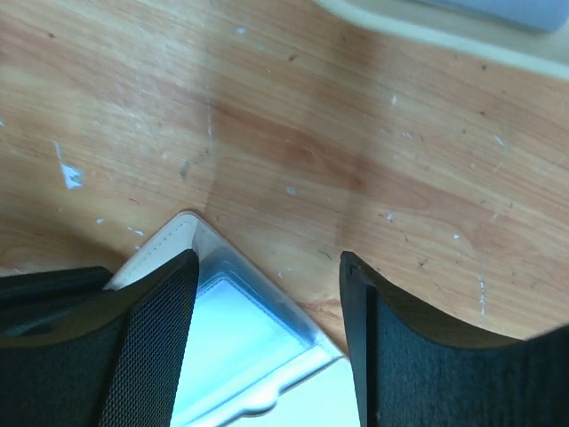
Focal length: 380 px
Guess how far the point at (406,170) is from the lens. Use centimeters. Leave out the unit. 13.8
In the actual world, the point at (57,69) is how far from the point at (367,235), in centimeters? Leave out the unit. 12.3
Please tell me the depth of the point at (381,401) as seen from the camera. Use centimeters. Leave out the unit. 8.4
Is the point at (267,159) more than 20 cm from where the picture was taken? no
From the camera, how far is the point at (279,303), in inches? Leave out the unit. 6.6
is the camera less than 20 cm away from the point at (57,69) yes
